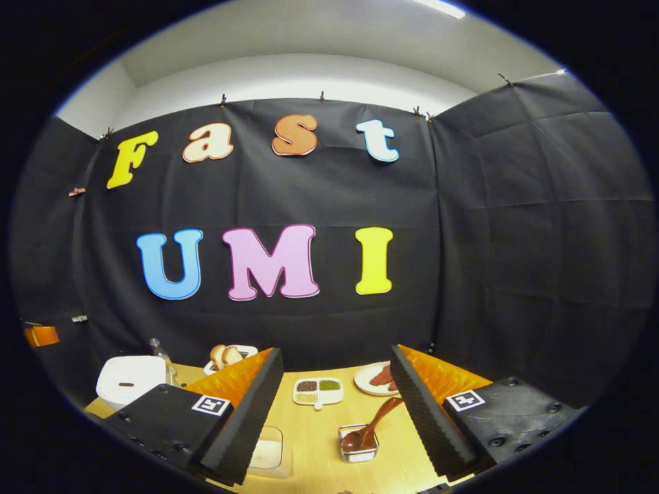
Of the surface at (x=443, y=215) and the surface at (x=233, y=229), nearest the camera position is the surface at (x=233, y=229).
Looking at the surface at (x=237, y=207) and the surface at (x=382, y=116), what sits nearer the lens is the surface at (x=237, y=207).
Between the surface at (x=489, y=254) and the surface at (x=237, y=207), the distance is 106.6 centimetres.
